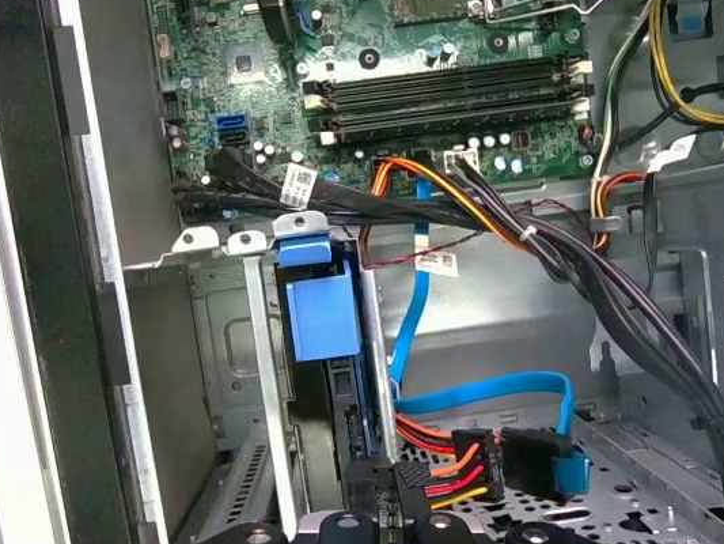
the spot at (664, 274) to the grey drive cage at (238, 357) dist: 26.1 cm
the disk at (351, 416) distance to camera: 18.3 cm
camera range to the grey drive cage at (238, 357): 32.8 cm
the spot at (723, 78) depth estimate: 33.0 cm
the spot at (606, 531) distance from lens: 21.9 cm
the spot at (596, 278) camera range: 24.0 cm
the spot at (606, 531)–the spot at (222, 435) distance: 21.5 cm
